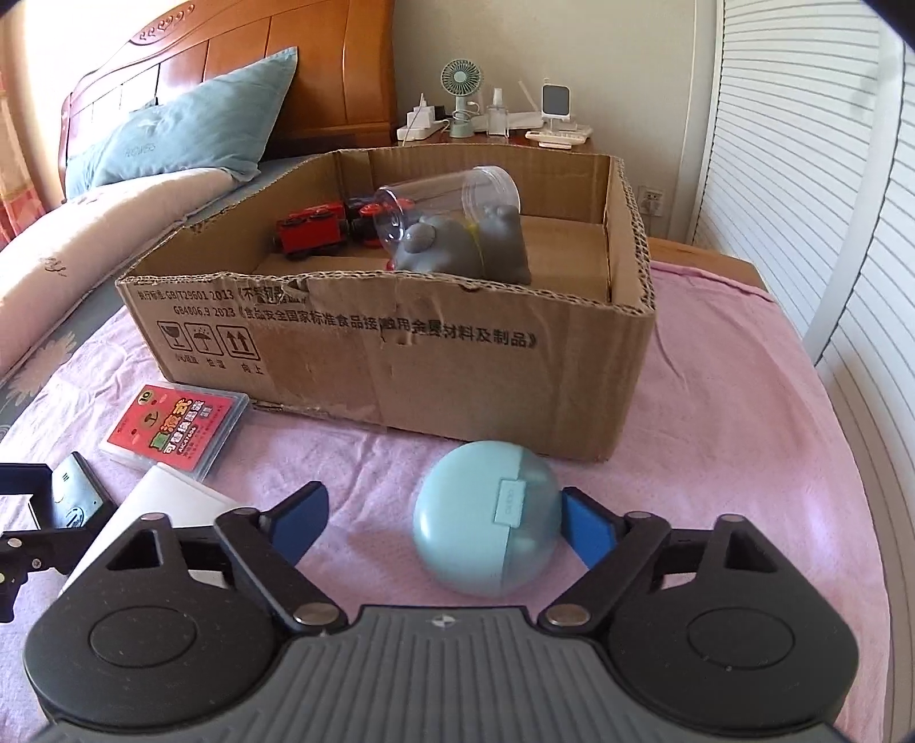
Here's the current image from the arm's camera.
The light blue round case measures 4.2 cm across.
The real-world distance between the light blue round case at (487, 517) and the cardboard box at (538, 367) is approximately 5.2 cm.
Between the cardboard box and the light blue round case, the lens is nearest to the light blue round case.
